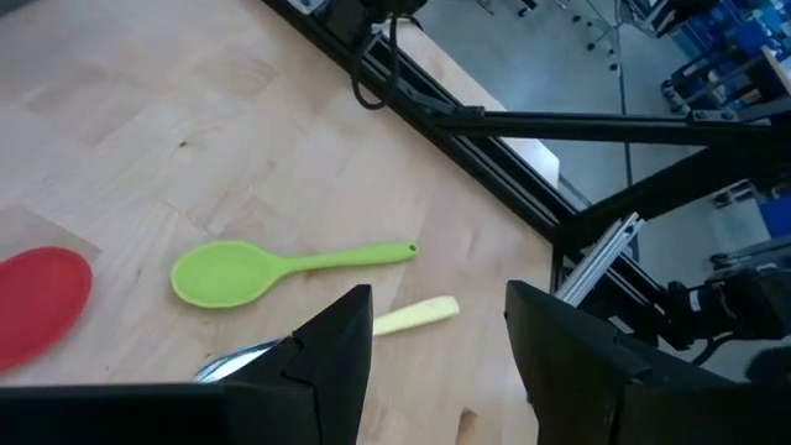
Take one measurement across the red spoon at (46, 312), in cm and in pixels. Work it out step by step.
Physical size ≈ 5.1 cm
Endpoints: (46, 247), (46, 349)
Size in pixels = 349 − 247 = 102 px
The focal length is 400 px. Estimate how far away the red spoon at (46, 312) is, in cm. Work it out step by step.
Depth = focal length × physical size ÷ size in pixels = 400 × 5.1 ÷ 102 = 20.0 cm
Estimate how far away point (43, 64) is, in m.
0.254
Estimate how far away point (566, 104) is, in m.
2.939
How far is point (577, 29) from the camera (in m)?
3.856
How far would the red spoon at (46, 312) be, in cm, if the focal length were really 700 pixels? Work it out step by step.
Depth = focal length × physical size ÷ size in pixels = 700 × 5.1 ÷ 102 = 35.0 cm
